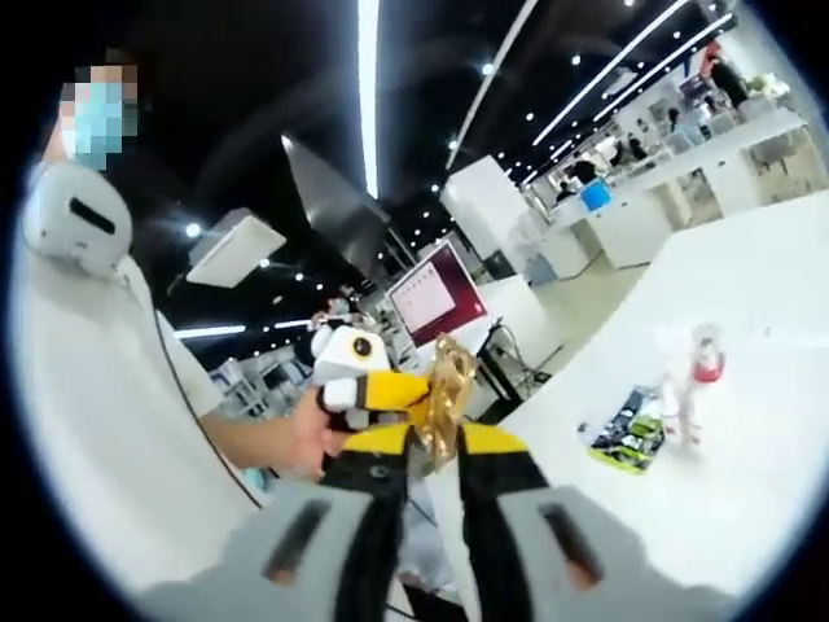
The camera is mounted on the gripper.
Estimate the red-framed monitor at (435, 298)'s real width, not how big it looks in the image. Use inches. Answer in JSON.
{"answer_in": 8.9}
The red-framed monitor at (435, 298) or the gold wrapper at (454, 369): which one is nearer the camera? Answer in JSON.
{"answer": "gold wrapper"}
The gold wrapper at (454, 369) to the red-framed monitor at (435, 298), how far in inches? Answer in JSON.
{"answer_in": 27.0}
